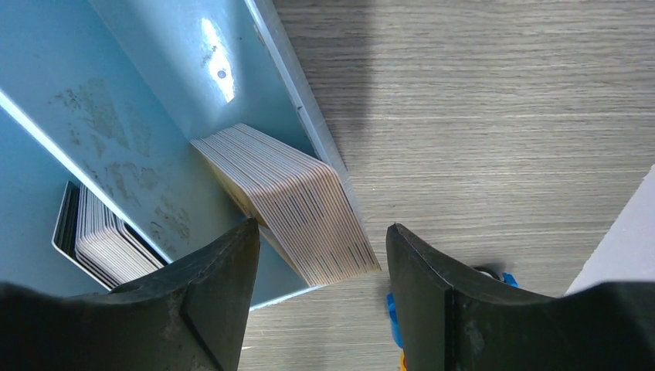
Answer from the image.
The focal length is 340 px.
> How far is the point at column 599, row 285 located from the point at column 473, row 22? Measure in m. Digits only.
0.152
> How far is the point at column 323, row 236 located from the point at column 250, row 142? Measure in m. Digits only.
0.058
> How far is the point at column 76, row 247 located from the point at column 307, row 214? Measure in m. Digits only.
0.088
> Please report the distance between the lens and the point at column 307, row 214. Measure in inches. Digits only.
4.8
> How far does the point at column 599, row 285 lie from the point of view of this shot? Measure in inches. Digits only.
1.4
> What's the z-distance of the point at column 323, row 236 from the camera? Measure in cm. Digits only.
12.7
